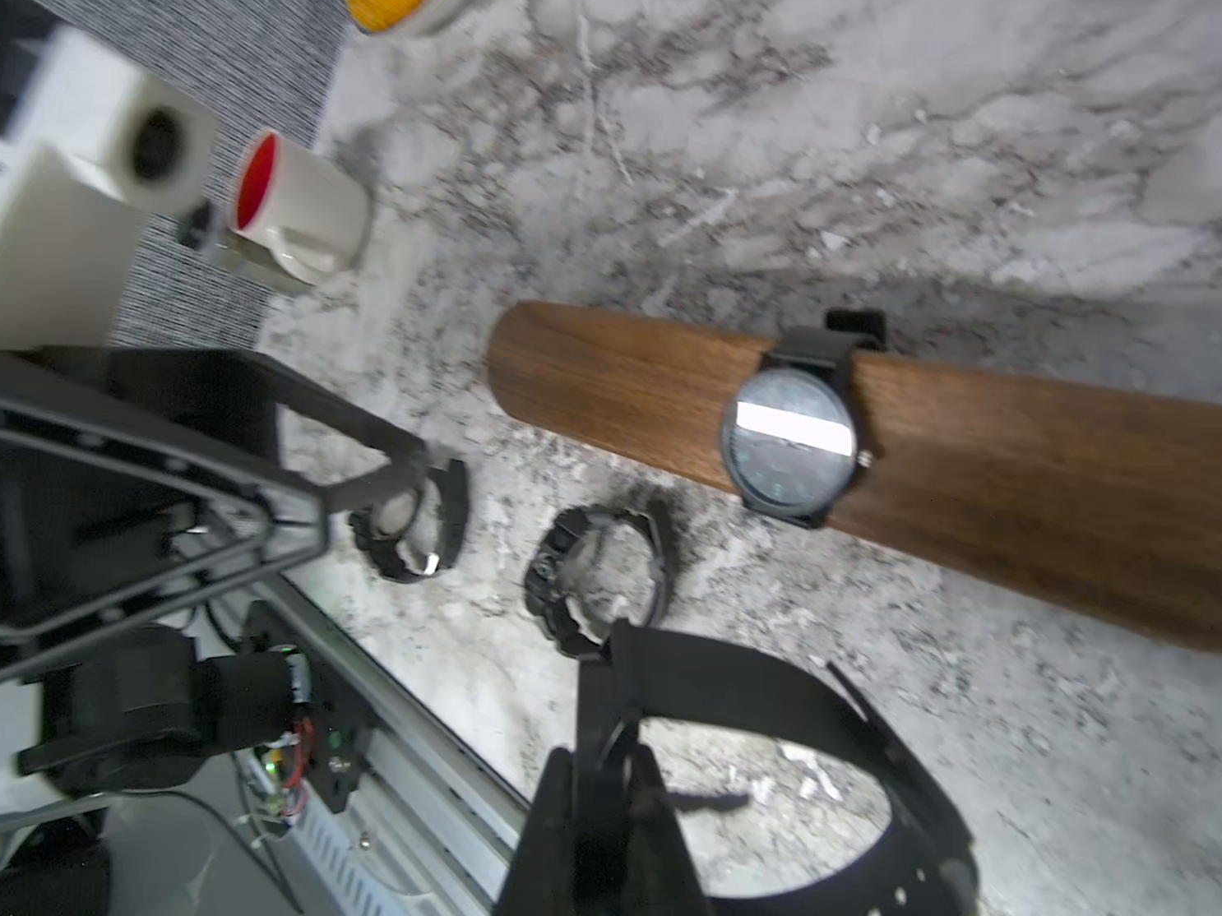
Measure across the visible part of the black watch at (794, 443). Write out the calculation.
True span ≈ 5.6 cm
Edges: (786, 520), (808, 327)
Apparent span = √((808 − 786)² + (520 − 327)²) = 194 px
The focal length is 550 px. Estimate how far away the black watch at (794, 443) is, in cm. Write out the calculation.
Depth = focal length × true span / apparent span = 550 × 5.6 / 194 = 15.9 cm
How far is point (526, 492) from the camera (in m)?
0.341
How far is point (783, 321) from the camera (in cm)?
26.5
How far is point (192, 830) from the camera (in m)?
0.517
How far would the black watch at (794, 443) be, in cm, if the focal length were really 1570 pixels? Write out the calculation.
Depth = focal length × true span / apparent span = 1570 × 5.6 / 194 = 45.3 cm
